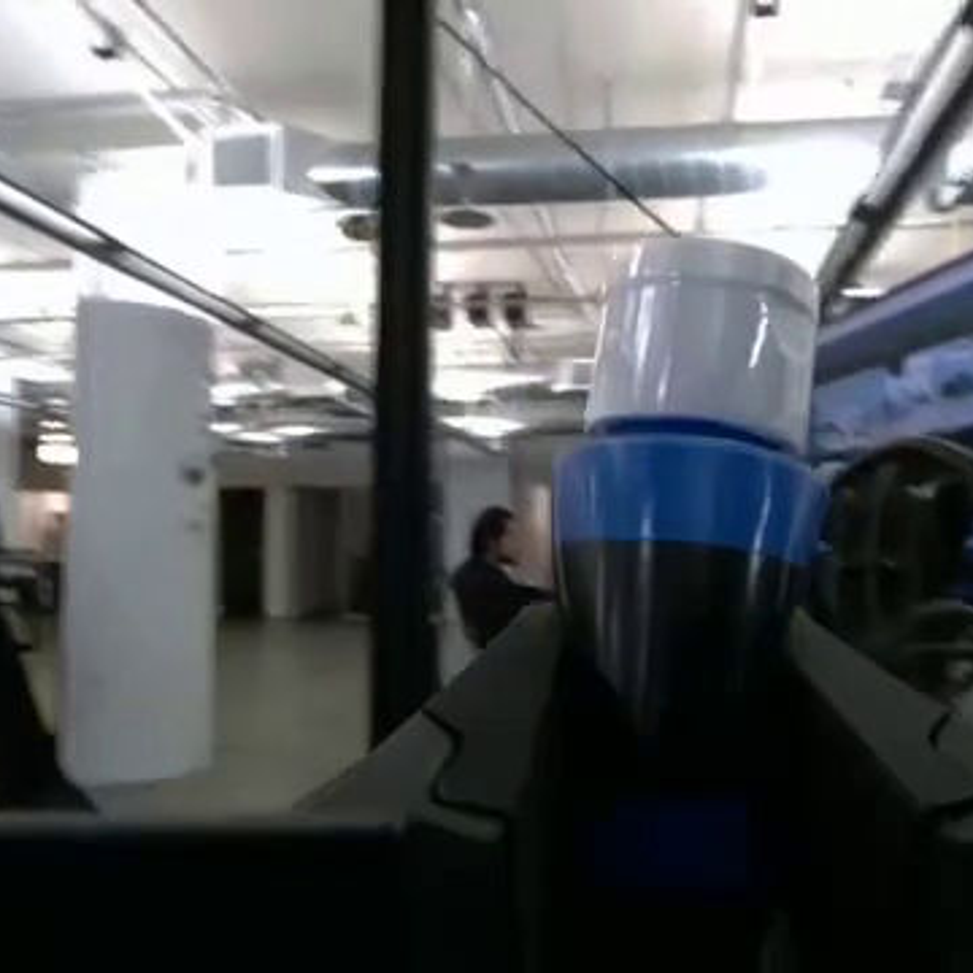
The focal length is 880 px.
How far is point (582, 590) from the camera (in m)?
0.092
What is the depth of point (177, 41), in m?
3.114
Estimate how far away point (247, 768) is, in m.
3.738
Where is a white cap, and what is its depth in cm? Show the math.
Location: (706, 331)
Endpoints: (599, 330), (814, 353)
Span in the image = √((814 − 599)² + (353 − 330)²) = 216 px
True span ≈ 2.5 cm
Distance from the camera = focal length × true span ÷ span in the image = 880 × 2.5 ÷ 216 = 10.2 cm
